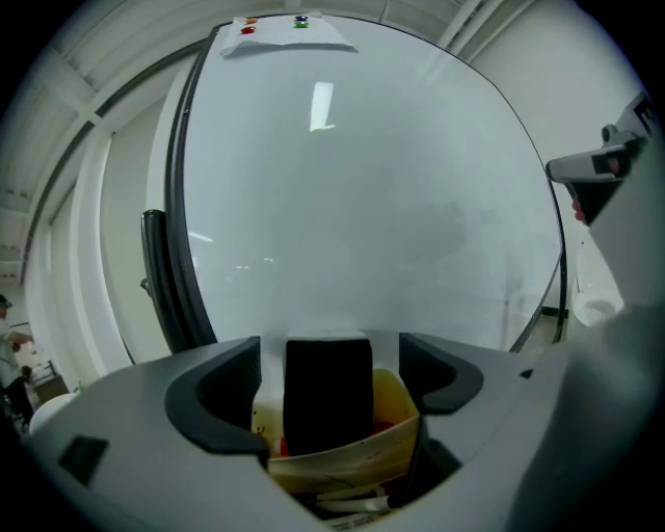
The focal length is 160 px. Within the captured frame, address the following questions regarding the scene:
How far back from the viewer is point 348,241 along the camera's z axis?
0.12m

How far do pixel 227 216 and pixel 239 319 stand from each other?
0.252 ft

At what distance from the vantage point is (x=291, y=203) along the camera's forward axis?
4.28 inches

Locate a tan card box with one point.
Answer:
[400, 419]

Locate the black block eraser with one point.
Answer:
(327, 405)

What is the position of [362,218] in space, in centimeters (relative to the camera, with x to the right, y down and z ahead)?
(2.3, -3.6, 11.7)

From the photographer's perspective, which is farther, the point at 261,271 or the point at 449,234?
the point at 449,234

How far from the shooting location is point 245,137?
10.1 centimetres

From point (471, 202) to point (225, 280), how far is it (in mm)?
255

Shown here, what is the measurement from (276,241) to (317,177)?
0.192 ft

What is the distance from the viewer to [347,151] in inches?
4.54

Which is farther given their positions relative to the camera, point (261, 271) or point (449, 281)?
point (449, 281)

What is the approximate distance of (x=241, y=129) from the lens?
10.0 centimetres

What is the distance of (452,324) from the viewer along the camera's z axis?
135mm

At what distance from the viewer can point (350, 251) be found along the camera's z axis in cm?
11.6

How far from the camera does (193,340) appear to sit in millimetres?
94

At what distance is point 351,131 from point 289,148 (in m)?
0.06

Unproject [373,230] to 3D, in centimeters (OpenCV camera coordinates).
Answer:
(3.2, -2.7, 11.9)
